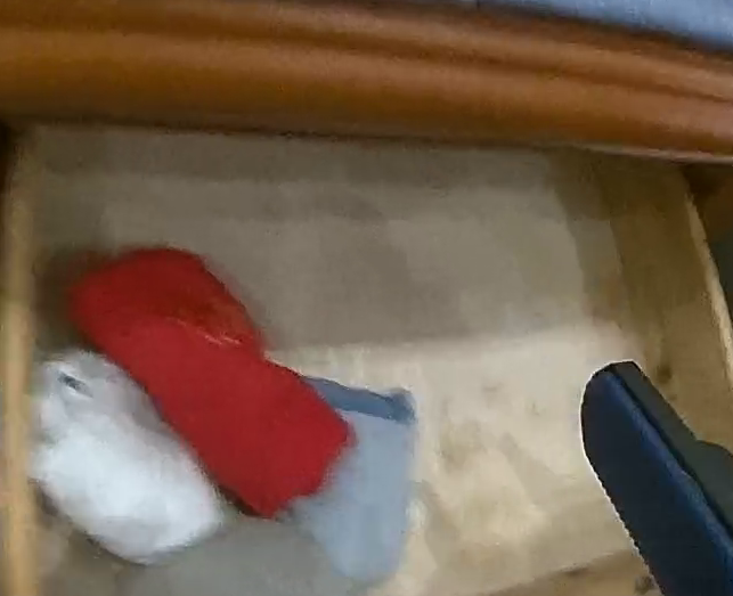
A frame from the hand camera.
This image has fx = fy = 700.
depth diff the spot at pixel (654, 317) - the spot at pixel (651, 473): 316 mm.
depth diff the spot at pixel (349, 446) - the spot at pixel (212, 111): 133 mm.
depth diff the spot at pixel (670, 283) - the spot at pixel (287, 46): 266 mm.
